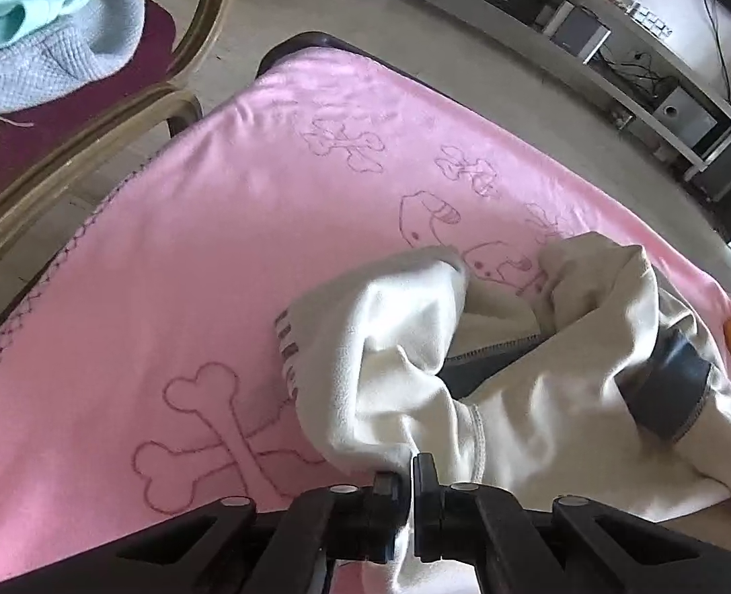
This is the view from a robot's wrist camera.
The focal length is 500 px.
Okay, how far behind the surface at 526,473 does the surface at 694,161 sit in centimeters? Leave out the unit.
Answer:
160.0
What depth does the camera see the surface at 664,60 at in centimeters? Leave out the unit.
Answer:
178.6
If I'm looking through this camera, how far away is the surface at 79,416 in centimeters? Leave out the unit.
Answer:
20.3
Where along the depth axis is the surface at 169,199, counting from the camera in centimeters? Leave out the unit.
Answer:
29.8
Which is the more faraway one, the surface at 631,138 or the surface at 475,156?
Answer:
surface at 631,138
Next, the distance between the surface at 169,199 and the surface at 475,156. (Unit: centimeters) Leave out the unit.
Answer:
29.5
